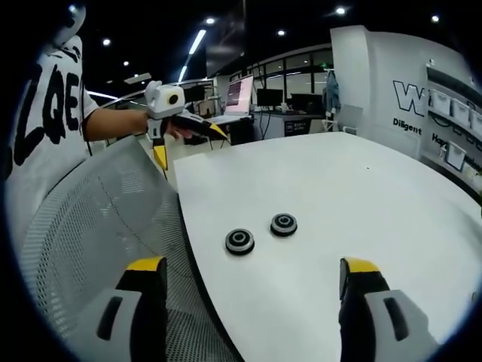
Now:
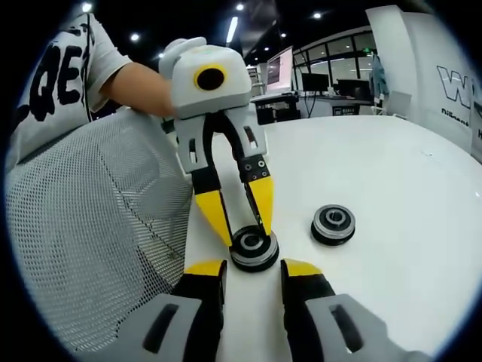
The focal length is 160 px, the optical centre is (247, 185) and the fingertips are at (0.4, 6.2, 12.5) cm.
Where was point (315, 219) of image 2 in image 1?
[272, 222]
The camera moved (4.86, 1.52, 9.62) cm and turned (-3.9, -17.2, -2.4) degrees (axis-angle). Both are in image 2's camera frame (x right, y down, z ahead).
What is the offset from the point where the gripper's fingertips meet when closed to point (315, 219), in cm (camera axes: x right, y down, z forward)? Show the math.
In image 1: (272, 222)
Lens distortion: small
Without the rotation = (272, 222) rotated by (3.9, 17.2, 2.4) degrees = (323, 216)
Disparity in x = 323 − 315 = 8 px, too small to triangulate
Estimated depth ≈ 14.0 cm
Right of the camera ≈ 6.4 cm
Down from the camera ≈ 3.2 cm
From the fingertips = (right, down, depth) − fingertips = (6.4, 3.2, 14.0) − (0.4, 6.2, 12.5) = (6.0, -3.0, 1.5) cm
Between the fingers? no
